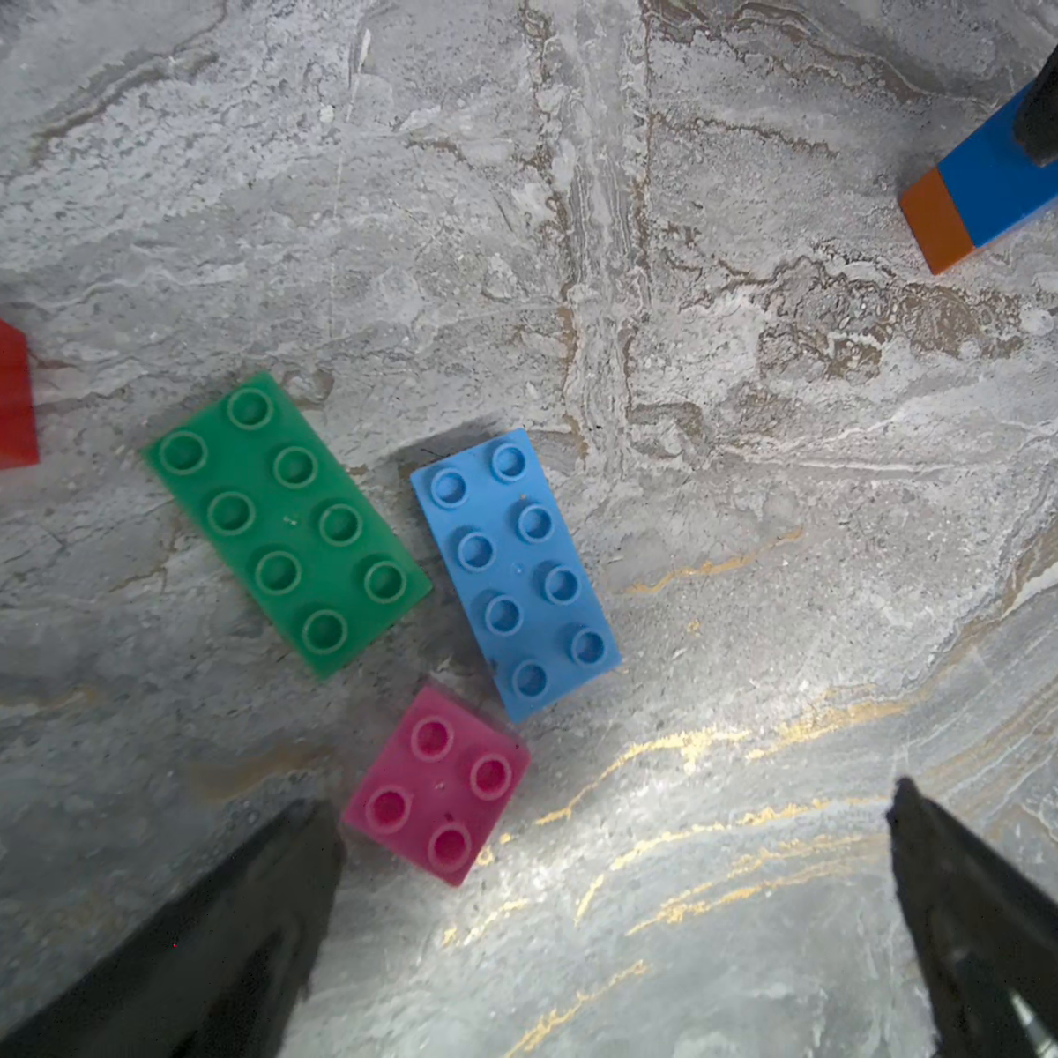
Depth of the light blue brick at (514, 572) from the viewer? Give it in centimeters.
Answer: About 15.1 cm.
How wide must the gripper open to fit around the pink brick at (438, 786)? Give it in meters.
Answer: It measures about 0.032 m.
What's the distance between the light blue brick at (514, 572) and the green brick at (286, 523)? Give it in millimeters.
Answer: Close to 54 mm.
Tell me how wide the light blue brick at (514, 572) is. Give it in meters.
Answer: About 0.031 m, judging by the image.
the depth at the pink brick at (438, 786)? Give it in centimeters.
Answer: Maybe 13.9 cm.
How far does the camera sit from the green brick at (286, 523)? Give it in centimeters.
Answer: Approximately 13.7 cm.
